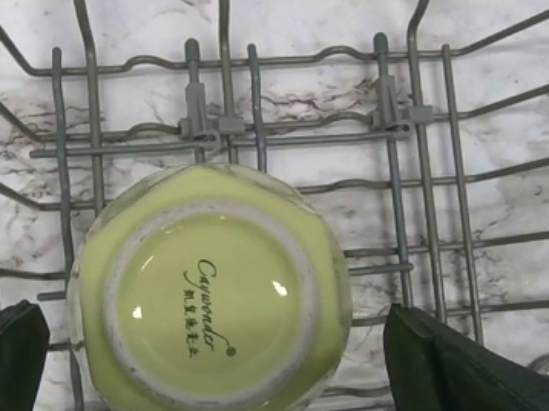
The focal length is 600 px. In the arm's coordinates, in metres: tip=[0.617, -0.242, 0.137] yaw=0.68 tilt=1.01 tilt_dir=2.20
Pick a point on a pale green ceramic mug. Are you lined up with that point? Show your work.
Pale green ceramic mug: pixel (210, 298)
Where the gripper would land if it went straight down: (214, 321)
Gap right in the image ≈ -0.001 m
Gap up in the image ≈ 0.005 m
Image right, in the arm's axes = (cos(yaw), sin(yaw)) = (cos(0.68), sin(0.68)) = (0.778, 0.629)
Image up, in the arm's axes = (-sin(yaw), cos(yaw)) = (-0.629, 0.778)
Move = gap right × image right + gap up × image up = -0.001 × (0.778, 0.629) + 0.005 × (-0.629, 0.778) = (-0.004, 0.003) m
Goal = tip + move = (0.617, -0.242) + (-0.004, 0.003) = (0.613, -0.239) m
Distance to move = √((-0.004)² + 0.003²) = 0.005 m
Lined up (within 0.02 m)? 0.005 < 0.02, so yes
